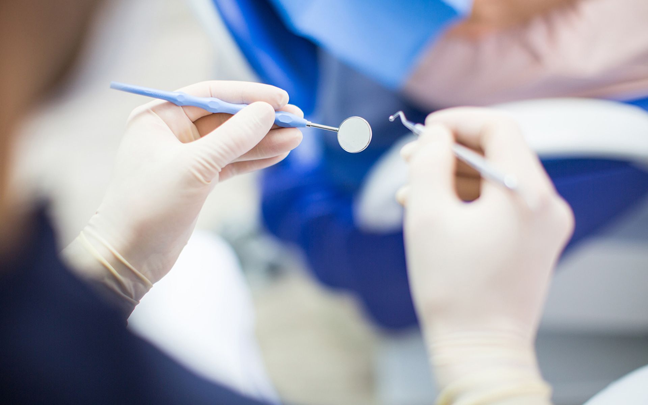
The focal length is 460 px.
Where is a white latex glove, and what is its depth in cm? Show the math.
Location: (174, 182)
Opposite edges: (85, 277), (264, 85)
Span in the image = √((264 − 85)² + (277 − 85)²) = 262 px
Real span ≈ 16.5 cm
Distance = focal length × real span ÷ span in the image = 460 × 16.5 ÷ 262 = 29.0 cm
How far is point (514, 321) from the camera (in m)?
0.247
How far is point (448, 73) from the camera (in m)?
0.397
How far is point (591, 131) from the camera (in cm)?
30.8
